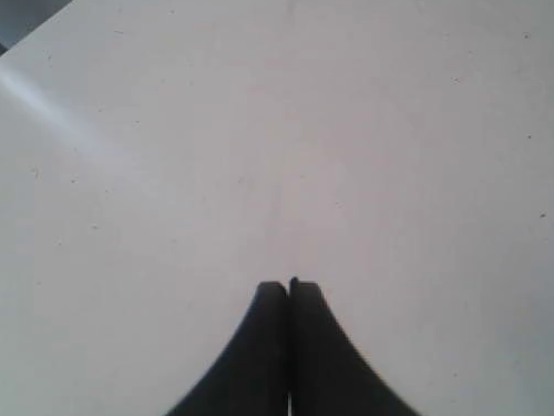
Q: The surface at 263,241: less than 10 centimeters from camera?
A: No
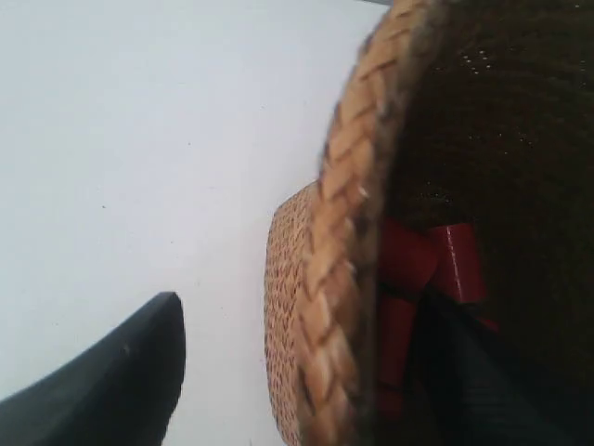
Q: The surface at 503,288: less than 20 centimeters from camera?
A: No
